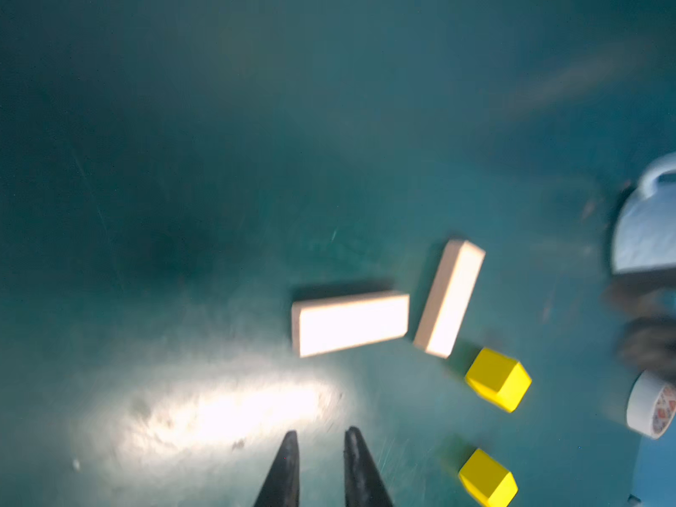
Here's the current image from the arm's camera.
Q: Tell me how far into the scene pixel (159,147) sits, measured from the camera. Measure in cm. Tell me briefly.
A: Looking through the camera, pixel (159,147) is about 12.8 cm away.
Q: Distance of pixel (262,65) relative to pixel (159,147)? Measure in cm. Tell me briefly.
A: Pixel (159,147) and pixel (262,65) sit about 6.3 cm from each other.
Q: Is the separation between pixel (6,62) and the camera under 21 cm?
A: Yes
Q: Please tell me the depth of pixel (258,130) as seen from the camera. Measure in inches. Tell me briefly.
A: The camera sees pixel (258,130) at a depth of 5.8 in.
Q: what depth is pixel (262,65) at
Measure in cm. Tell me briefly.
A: The estimated depth of pixel (262,65) from the camera is 14.8 cm.
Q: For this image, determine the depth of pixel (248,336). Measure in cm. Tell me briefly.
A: Pixel (248,336) lies at roughly 15.2 cm from the camera.
